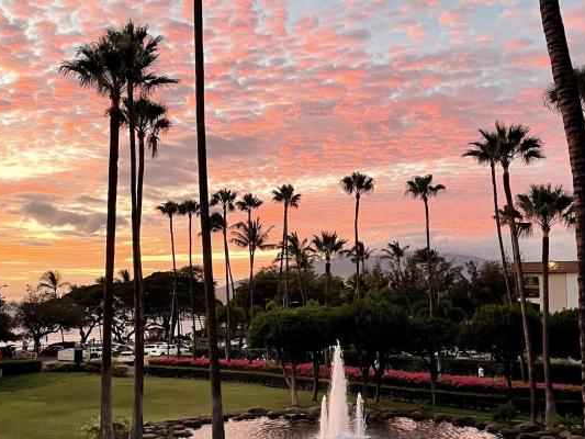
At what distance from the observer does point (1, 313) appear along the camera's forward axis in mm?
72317

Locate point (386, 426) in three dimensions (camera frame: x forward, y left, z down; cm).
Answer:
(2671, -399, 874)

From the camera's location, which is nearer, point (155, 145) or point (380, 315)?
point (155, 145)

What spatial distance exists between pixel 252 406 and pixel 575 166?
27345 millimetres

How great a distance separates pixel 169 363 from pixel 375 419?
29.1 meters

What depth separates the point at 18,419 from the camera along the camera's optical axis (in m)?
29.2

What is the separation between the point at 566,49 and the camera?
9.41 metres

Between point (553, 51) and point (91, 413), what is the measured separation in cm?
2811

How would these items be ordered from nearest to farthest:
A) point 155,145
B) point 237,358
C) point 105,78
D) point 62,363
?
point 105,78
point 155,145
point 62,363
point 237,358

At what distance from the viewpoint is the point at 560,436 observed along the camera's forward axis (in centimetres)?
2267

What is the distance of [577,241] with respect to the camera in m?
8.76

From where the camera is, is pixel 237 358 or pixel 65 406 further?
pixel 237 358

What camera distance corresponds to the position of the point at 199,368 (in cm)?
4945

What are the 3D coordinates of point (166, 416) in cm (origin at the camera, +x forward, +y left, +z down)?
(3010, 599, 935)

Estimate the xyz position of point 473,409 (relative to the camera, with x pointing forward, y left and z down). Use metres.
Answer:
(31.48, -9.02, 9.49)

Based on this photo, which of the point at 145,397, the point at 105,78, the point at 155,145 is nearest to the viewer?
the point at 105,78

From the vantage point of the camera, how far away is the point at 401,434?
2477 cm

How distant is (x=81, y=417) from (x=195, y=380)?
18424mm

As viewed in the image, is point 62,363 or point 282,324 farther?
point 62,363

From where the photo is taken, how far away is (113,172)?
2032 centimetres

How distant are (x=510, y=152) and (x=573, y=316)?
10.9m

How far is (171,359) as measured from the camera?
5579 cm

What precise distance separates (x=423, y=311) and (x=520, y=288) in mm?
23221
